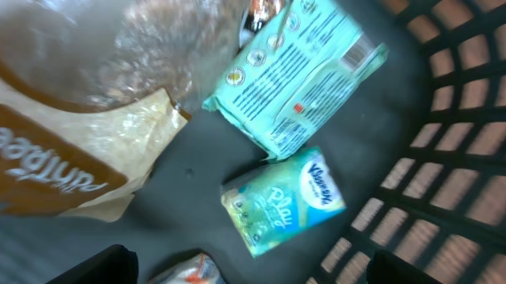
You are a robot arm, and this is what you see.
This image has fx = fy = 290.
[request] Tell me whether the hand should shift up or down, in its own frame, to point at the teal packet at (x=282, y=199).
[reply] Down
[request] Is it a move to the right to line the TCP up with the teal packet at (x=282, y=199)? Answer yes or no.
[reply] Yes
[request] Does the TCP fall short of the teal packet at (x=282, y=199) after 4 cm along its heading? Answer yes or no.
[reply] Yes
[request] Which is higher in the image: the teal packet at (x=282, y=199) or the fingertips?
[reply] The teal packet at (x=282, y=199)
